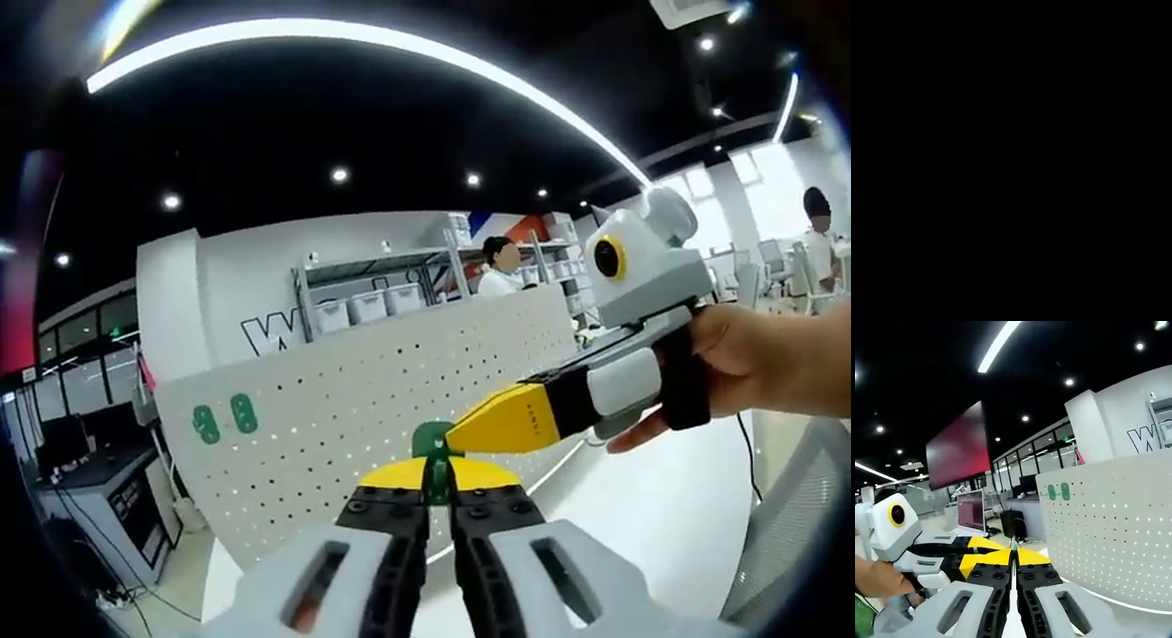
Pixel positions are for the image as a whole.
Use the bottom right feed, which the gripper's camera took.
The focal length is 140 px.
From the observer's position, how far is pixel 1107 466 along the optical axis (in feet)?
0.726

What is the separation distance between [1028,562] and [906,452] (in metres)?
4.949

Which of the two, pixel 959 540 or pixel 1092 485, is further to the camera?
pixel 1092 485

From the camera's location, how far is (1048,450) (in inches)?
167.21

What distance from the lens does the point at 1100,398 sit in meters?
2.054

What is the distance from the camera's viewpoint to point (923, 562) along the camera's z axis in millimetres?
102

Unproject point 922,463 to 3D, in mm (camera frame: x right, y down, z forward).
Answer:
(-3604, -669, 4637)

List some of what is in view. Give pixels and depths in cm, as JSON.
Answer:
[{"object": "mounting plate", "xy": [1130, 526], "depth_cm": 18.3}]

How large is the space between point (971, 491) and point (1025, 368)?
98.32 inches

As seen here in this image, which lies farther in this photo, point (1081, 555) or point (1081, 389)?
point (1081, 389)

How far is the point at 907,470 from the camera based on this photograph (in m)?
4.702

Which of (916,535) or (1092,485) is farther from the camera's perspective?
(1092,485)

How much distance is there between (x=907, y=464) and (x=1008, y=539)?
453.2 cm

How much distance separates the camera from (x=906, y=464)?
410.4cm

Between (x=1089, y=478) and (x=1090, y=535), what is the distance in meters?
0.135

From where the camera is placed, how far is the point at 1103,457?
208.5 centimetres

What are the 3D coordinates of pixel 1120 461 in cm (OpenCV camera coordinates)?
(19.2, -3.4, 19.4)

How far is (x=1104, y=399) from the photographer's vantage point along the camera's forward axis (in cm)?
199.0
